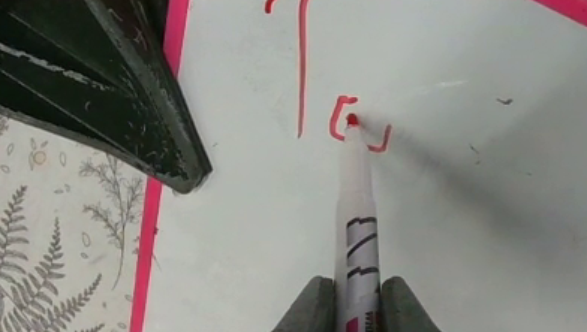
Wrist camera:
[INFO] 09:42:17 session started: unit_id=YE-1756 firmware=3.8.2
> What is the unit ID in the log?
YE-1756
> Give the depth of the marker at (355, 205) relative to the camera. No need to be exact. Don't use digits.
fifteen centimetres
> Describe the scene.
A gripper with two dark fingers holds a marker upright against a white surface, where a few red strokes have been drawn. The surface has bright pink edging, and a dark, scuffed object overlaps it at the upper left. Beyond the edge at the left is a pale covering printed with ferns and other plants.
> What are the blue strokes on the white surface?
The strokes on the white surface are red, not blue, and look like marker lines.
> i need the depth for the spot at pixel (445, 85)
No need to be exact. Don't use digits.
sixteen centimetres
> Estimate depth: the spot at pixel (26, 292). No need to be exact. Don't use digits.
thirty-eight centimetres
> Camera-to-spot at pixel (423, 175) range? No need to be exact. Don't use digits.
eighteen centimetres
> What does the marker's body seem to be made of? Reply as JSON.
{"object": "marker body", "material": "plastic"}
